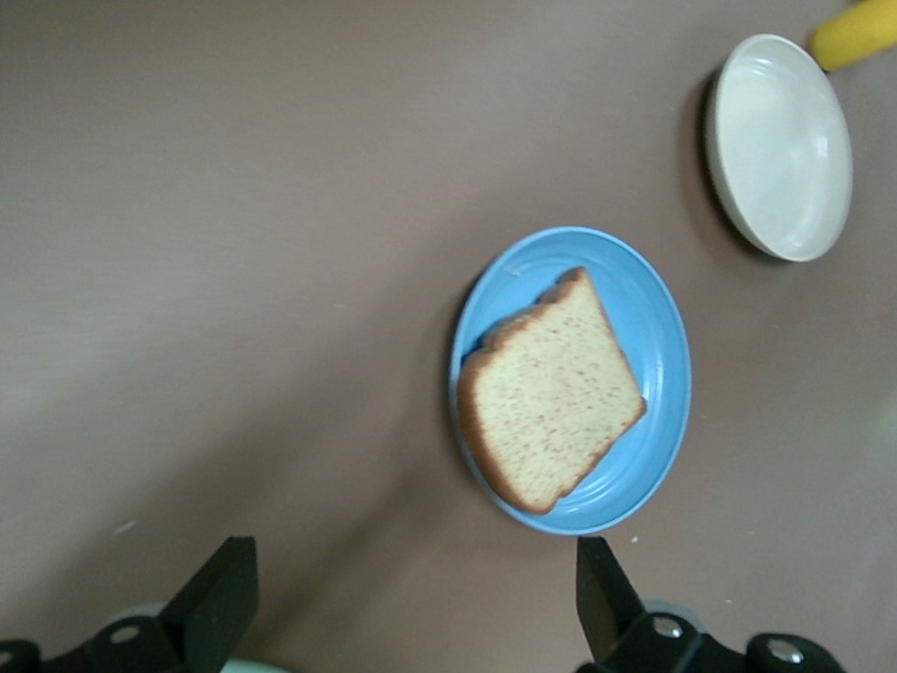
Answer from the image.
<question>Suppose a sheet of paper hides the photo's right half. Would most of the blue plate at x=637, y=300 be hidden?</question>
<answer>yes</answer>
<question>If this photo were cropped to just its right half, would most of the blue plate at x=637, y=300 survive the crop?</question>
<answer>yes</answer>
